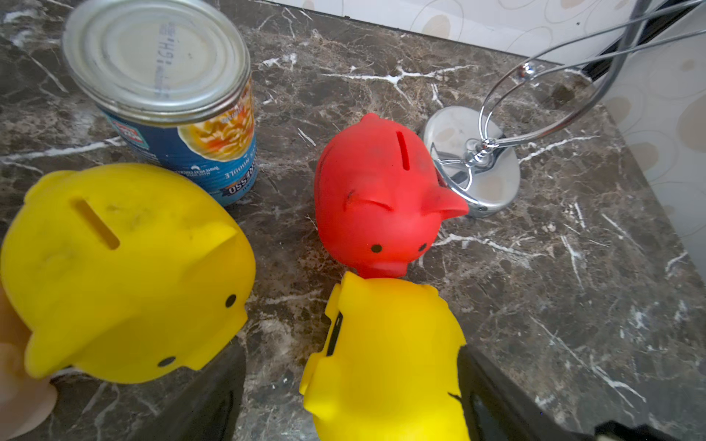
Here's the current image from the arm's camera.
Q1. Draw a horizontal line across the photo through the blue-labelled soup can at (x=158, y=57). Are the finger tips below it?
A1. Yes.

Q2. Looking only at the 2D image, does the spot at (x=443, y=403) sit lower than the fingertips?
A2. Yes.

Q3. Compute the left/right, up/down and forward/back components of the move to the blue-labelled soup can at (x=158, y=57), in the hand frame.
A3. About 10.1 centimeters left, 10.1 centimeters up and 9.1 centimeters forward.

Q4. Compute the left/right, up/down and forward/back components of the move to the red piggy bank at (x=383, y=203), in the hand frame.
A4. About 2.0 centimeters right, 3.0 centimeters up and 7.2 centimeters forward.

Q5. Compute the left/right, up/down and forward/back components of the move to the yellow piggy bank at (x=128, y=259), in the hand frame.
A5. About 9.5 centimeters left, 2.6 centimeters up and 2.5 centimeters forward.

